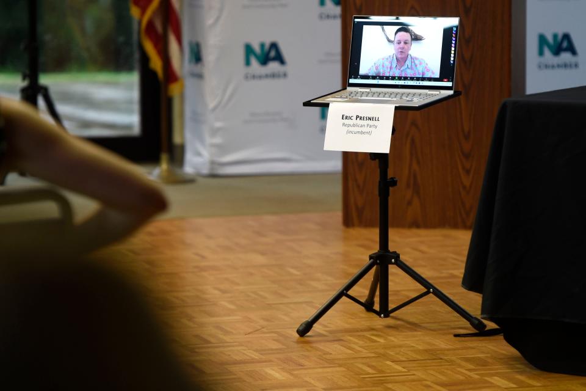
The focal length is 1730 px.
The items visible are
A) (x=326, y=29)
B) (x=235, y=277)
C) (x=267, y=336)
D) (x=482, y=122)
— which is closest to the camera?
(x=267, y=336)

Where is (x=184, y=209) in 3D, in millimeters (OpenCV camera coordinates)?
(-703, 89, 11253)

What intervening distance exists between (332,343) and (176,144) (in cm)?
848

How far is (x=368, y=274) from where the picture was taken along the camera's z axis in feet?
26.7

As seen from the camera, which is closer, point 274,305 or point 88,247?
point 88,247

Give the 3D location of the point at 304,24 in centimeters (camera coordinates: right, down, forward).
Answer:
(9, -131, 1329)

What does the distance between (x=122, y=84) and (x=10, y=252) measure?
14126 mm

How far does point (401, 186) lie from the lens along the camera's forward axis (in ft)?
32.3

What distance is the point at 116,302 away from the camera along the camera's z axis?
118 cm

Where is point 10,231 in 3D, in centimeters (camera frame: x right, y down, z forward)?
(-19, 2, 114)

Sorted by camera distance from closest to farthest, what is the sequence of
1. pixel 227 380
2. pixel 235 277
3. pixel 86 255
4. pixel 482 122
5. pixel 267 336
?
pixel 86 255 < pixel 227 380 < pixel 267 336 < pixel 235 277 < pixel 482 122

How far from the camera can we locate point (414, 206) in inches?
390

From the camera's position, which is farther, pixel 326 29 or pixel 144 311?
pixel 326 29

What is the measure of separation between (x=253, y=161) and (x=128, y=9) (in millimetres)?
2069

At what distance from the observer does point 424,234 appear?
9670mm

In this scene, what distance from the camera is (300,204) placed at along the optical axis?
37.8 ft

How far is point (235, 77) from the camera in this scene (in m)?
13.3

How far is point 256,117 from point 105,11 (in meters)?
2.11

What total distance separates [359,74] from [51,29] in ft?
28.3

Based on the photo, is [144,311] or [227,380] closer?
[144,311]

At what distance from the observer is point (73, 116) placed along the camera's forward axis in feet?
49.5

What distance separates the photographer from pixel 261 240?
9.60m

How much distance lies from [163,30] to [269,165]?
149cm
